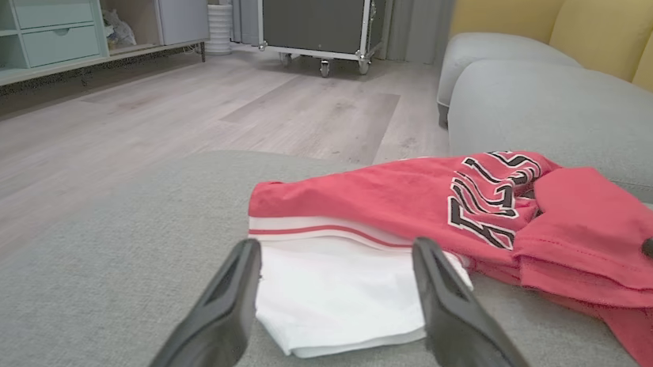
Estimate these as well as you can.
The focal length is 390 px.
camera-to-point at (556, 190) distance: 0.30 m
the point at (167, 43) distance to camera: 2.44 m
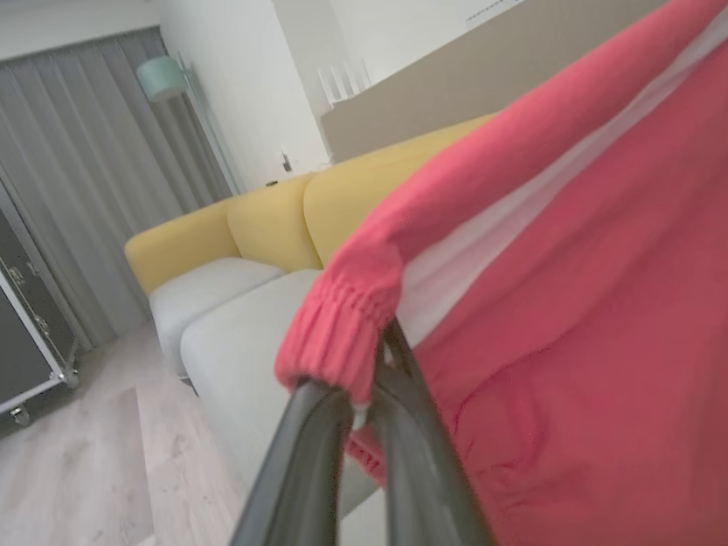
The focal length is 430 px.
camera-to-point at (33, 345) distance: 2.04 m
the point at (50, 25) distance to camera: 2.82 m
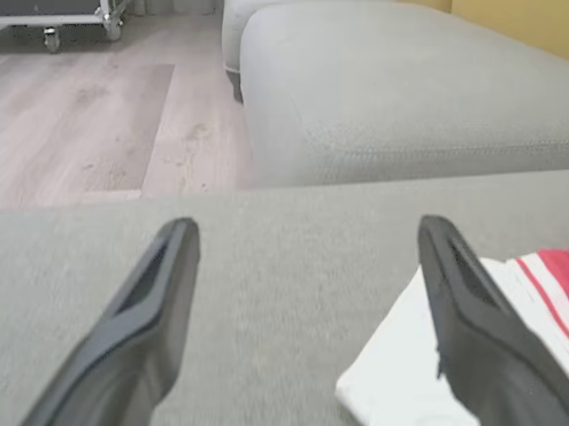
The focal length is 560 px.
camera-to-point at (299, 389) distance: 0.25 m
the point at (193, 13) distance to camera: 3.50 m
